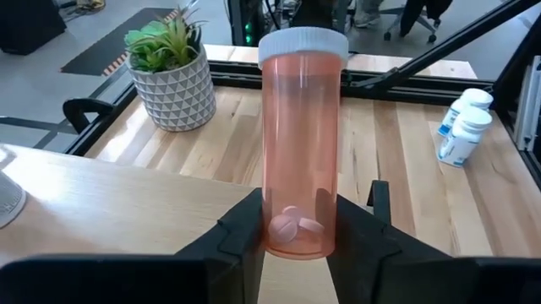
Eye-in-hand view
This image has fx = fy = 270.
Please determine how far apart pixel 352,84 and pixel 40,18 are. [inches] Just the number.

133.6

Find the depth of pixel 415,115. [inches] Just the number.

20.3

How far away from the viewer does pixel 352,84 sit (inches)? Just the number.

21.7

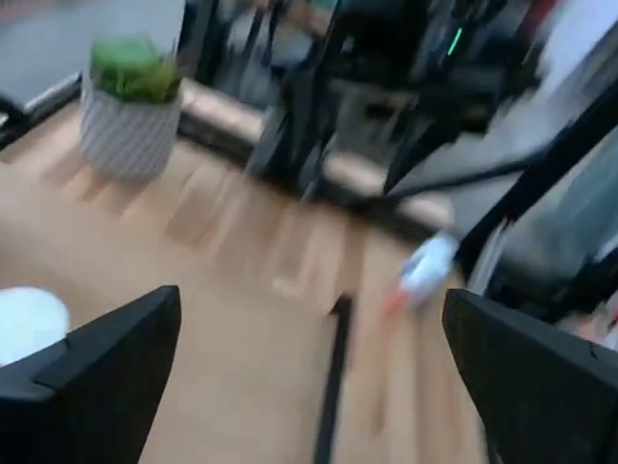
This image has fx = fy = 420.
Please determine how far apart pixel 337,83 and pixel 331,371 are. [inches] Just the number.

9.7

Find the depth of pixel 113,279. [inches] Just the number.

12.7

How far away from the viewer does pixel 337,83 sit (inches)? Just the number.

14.8

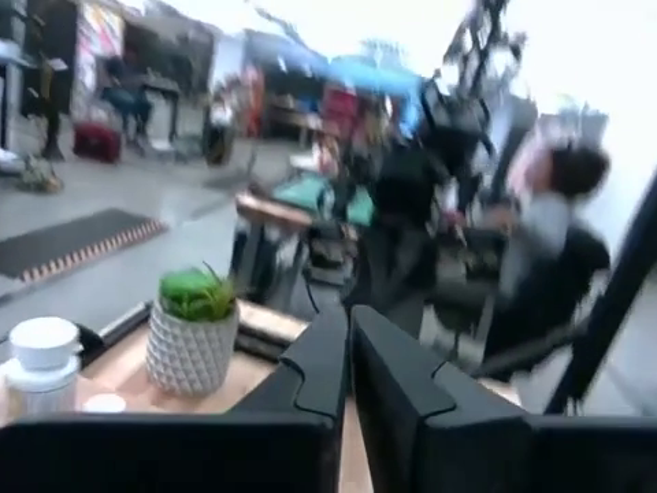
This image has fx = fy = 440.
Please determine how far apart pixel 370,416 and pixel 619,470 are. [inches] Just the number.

2.1

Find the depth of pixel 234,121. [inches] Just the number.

206.3

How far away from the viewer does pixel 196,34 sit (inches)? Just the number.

199.1

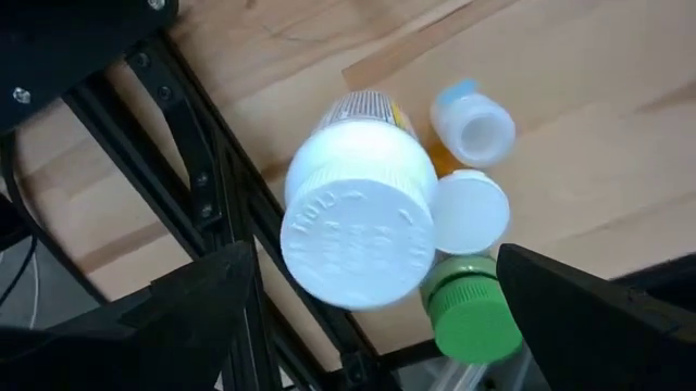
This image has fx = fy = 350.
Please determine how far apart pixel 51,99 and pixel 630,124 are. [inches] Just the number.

14.2

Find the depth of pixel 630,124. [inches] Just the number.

8.7

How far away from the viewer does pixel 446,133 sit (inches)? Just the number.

6.9

